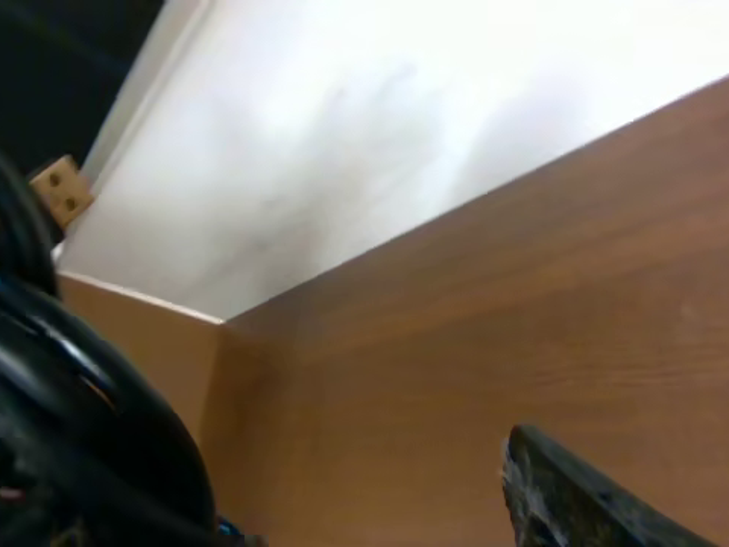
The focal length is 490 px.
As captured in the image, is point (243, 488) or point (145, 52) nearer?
point (145, 52)

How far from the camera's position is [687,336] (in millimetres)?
385

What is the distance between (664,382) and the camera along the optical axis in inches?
15.21

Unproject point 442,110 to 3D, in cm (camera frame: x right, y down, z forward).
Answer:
(7.6, -16.1, 48.9)

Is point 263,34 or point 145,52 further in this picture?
point 145,52

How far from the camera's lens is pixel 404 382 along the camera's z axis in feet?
1.971

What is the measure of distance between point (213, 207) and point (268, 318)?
324 millimetres

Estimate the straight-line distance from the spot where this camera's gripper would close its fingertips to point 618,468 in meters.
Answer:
0.375

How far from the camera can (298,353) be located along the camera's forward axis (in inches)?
32.25

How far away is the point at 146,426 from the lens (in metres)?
0.082

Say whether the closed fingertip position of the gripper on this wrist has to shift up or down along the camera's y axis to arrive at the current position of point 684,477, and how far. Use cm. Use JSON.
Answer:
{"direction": "down", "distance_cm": 10.9}

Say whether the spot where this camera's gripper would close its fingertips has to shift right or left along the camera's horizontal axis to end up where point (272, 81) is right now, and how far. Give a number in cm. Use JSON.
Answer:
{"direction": "left", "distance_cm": 8.4}

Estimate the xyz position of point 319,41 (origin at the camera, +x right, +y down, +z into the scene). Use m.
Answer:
(-0.040, -0.202, 0.426)

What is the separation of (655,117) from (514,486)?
19.02 inches

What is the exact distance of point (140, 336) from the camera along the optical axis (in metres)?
0.991

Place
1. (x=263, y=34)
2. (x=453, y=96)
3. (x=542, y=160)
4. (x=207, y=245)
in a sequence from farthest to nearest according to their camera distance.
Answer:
(x=207, y=245), (x=542, y=160), (x=453, y=96), (x=263, y=34)

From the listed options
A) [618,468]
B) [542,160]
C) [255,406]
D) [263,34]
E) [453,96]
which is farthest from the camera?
[255,406]

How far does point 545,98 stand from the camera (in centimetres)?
46.6

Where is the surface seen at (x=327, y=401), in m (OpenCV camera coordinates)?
(-0.054, 0.184, 0.707)

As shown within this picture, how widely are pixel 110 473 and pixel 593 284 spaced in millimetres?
457

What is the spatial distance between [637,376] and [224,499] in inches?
27.81

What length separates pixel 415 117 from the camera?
50.0 centimetres

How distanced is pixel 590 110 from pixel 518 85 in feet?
0.255

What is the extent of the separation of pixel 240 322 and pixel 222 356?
3.53 inches

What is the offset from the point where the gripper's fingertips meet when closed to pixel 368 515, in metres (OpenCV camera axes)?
(0.009, 0.246, 0.475)

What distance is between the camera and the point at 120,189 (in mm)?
664

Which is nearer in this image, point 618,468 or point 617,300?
point 618,468
